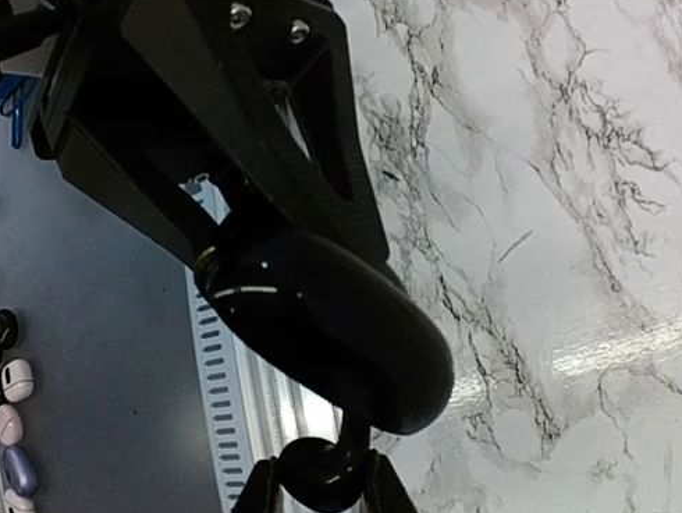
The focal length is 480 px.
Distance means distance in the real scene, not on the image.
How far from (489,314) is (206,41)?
0.799ft

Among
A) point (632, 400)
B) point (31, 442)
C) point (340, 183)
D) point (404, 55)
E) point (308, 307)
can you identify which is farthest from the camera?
point (31, 442)

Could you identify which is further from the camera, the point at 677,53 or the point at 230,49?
the point at 677,53

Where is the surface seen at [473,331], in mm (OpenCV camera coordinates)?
(82, 46, 286)

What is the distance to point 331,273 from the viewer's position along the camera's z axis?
0.246 feet

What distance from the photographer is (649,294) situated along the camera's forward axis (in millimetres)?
247

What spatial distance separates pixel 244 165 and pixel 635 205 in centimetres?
26.0

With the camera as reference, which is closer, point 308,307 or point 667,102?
point 308,307

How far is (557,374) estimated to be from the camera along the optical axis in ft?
0.860

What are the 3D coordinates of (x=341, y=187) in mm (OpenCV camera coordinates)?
(0, -16, 109)

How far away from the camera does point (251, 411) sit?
0.337m

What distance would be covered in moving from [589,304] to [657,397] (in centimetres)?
7.3

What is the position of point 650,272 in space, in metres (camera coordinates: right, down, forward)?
(0.187, 0.011, 0.249)

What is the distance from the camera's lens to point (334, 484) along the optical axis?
0.280ft

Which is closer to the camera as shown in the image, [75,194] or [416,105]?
[416,105]

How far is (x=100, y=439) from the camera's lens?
39.4cm

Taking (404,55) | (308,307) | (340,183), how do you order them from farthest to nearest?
(404,55) > (340,183) > (308,307)

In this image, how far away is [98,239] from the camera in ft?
1.418

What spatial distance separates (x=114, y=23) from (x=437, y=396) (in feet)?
0.351

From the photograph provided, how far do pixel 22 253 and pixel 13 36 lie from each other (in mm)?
518

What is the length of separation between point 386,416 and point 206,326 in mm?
308

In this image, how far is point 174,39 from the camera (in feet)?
0.283

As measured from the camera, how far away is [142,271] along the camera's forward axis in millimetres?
400
